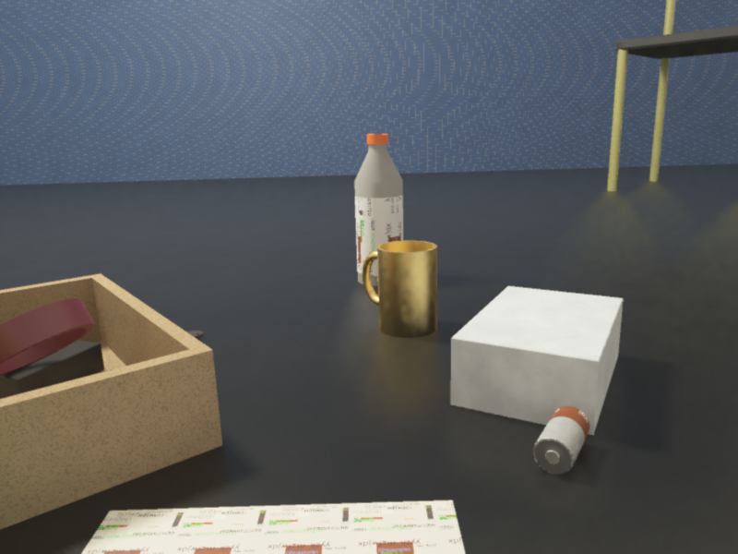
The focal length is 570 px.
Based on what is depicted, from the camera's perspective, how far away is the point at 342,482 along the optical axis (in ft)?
1.22

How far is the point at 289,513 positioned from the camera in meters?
0.34

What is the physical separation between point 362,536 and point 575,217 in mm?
1198

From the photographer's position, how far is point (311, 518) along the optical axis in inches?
13.28

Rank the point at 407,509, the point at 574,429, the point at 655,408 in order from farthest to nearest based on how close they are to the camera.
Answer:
the point at 655,408, the point at 574,429, the point at 407,509

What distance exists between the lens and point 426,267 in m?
0.61

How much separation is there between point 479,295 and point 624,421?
34.8 cm

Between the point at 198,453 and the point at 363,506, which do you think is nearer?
the point at 363,506

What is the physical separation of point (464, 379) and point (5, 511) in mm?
320

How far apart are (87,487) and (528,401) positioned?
312mm

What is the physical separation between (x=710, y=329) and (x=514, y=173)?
2.11 meters

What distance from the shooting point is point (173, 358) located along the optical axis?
0.39 m

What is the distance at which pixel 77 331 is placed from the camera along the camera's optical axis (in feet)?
1.63

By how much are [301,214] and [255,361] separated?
1.01m

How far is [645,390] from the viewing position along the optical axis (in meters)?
0.49

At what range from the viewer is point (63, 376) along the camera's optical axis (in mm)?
510

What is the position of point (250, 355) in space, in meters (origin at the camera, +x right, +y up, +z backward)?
(-0.121, -0.081, -0.584)

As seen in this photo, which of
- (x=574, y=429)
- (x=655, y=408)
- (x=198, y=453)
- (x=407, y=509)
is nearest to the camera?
(x=407, y=509)

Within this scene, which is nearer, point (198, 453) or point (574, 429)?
point (574, 429)

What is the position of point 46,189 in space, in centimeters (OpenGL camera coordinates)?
(-140.2, 37.9, -248.0)

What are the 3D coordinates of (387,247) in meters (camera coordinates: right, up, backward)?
(0.022, 0.033, -0.652)

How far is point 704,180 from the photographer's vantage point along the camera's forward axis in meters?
2.10
